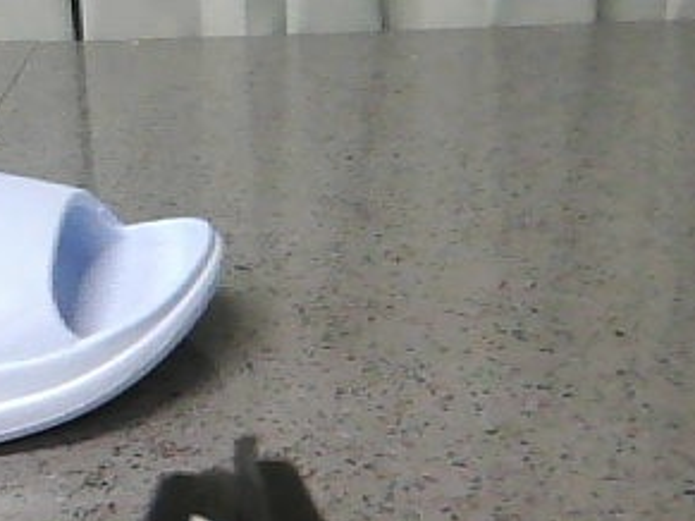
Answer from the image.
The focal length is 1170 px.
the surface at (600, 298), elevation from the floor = 0.00 meters
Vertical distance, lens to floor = 0.17 meters
